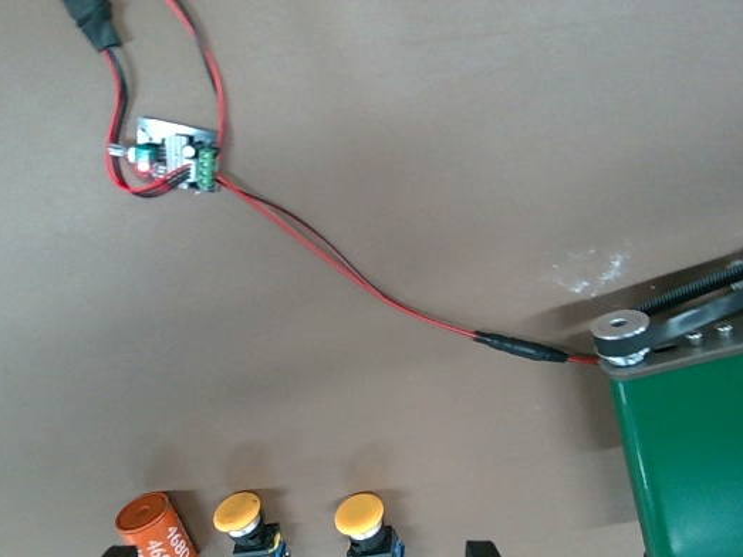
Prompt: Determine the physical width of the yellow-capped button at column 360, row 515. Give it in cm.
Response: Just about 3.7 centimeters.

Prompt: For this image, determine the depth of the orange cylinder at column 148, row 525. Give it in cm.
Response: About 43.3 centimeters from the camera.

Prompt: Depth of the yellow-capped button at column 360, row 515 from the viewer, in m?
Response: I'd say 0.415 meters.

